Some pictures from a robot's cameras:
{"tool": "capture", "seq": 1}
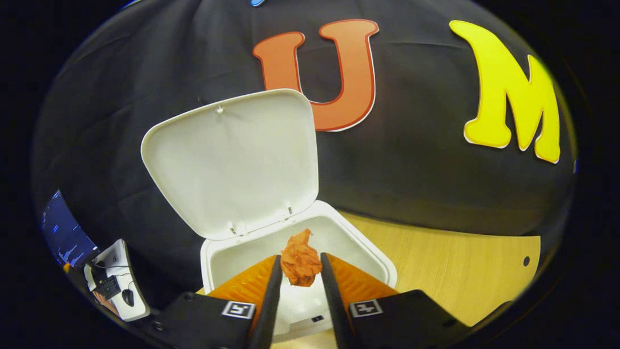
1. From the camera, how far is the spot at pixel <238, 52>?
38.6 cm
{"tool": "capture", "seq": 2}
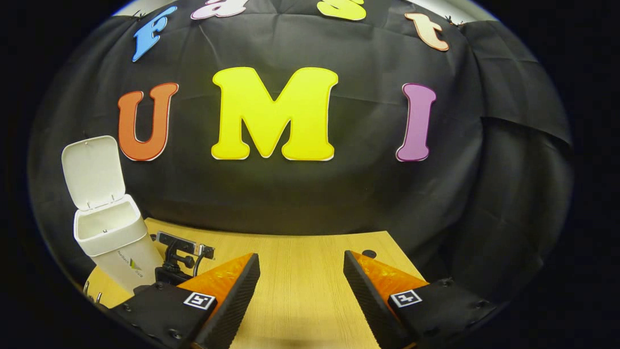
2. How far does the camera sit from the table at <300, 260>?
55.4 cm
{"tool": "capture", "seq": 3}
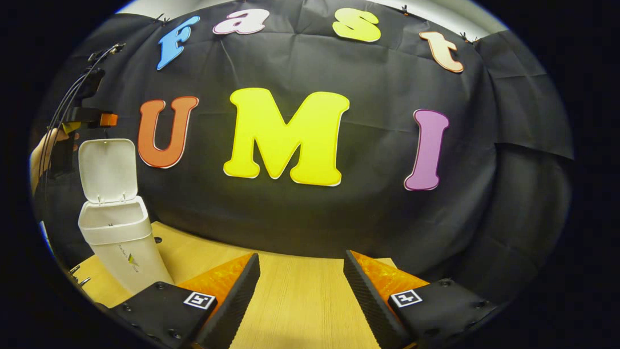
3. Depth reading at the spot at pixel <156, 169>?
52.0 cm
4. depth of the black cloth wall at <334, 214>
57.5 cm
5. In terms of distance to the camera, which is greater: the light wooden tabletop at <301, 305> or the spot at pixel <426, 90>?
the spot at pixel <426, 90>
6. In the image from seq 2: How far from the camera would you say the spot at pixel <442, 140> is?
54.9 cm
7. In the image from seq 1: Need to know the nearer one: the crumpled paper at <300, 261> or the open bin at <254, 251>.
the crumpled paper
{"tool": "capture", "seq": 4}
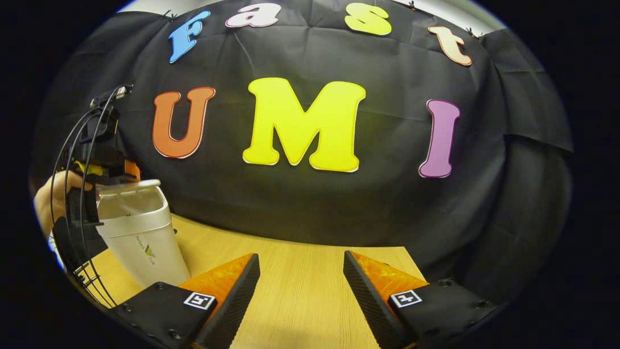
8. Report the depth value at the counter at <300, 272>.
52.1 cm
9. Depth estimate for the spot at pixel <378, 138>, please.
52.2 cm
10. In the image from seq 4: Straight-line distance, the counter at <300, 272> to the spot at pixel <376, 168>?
45.3 cm
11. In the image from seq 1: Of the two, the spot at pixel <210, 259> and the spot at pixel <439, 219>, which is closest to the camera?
the spot at pixel <210, 259>
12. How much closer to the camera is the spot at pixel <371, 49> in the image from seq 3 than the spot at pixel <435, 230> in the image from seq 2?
28.2 cm
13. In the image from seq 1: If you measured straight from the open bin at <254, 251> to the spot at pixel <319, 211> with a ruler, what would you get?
12.9 cm
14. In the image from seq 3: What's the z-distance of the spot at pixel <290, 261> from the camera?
62.7 cm
